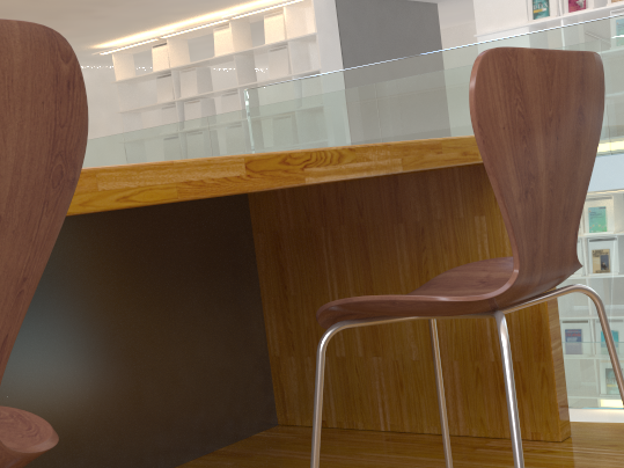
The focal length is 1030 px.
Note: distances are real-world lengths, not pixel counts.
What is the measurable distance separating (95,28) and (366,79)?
27.7 feet

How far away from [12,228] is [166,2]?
9.01 metres

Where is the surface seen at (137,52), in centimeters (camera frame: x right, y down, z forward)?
(-196, -202, 1162)

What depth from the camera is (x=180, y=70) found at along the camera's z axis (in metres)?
11.0

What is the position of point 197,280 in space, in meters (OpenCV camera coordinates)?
(-0.25, 0.10, 2.25)

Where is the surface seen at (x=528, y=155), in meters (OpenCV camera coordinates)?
(0.27, -0.10, 1.30)

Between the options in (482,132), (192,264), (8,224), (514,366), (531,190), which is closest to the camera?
(8,224)

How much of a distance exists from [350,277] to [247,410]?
0.40 m

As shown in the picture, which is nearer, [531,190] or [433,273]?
[531,190]

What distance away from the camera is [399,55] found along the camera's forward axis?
10.7 m

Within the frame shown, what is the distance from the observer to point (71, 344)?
197 centimetres

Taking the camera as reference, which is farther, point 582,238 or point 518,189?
point 582,238

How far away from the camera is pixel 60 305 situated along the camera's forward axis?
1.96 meters

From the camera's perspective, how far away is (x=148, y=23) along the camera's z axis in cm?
1035

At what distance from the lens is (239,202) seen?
2378mm

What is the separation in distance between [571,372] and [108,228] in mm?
986

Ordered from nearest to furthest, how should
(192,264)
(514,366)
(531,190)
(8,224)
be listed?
(8,224) → (531,190) → (514,366) → (192,264)

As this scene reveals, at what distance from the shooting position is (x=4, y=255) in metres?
0.70

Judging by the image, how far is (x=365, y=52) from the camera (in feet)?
33.6

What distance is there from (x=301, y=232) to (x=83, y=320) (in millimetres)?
555

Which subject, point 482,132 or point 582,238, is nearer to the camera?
point 482,132

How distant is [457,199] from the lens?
206 cm

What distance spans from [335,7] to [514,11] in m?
2.08
